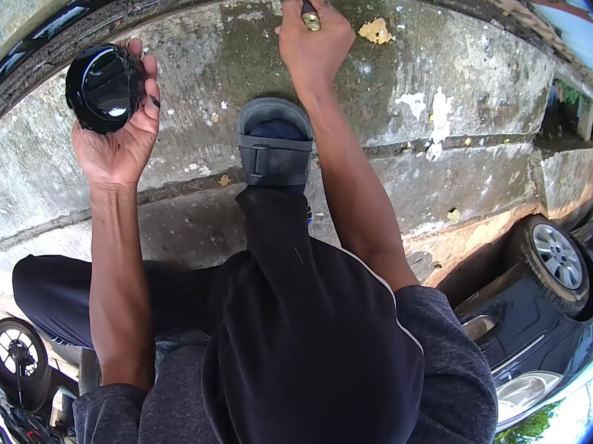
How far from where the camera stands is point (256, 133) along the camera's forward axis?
347mm

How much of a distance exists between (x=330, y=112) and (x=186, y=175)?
0.281 m

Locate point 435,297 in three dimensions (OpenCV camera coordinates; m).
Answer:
(0.159, 0.084, 0.244)

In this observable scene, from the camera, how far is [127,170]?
210 mm

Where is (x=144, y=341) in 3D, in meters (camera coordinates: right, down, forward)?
(-0.176, 0.145, 0.235)

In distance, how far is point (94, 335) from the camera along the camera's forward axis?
19.9 cm

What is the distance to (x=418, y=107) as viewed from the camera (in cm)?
39.7

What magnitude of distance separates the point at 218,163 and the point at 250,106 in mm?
130

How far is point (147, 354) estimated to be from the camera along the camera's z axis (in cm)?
23.8

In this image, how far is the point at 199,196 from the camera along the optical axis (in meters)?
0.448

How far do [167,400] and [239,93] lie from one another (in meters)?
0.396

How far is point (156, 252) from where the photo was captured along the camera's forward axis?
21.03 inches

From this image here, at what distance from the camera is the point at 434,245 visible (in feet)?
2.508

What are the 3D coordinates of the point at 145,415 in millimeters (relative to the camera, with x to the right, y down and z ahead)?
(-135, 188, 154)

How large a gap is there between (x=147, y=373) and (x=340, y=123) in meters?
0.373

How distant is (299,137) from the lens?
365mm
